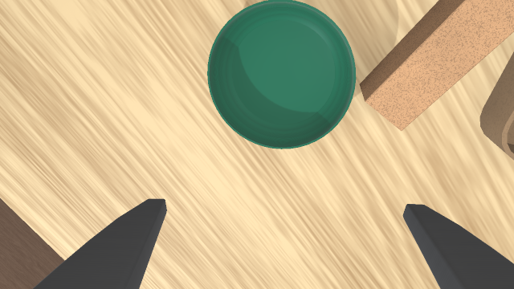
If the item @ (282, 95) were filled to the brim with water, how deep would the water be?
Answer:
2.5 cm
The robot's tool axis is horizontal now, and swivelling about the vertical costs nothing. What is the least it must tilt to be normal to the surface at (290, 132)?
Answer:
45 deg
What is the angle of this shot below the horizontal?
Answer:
62 deg
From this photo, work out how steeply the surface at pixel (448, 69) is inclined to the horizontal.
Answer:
0 deg
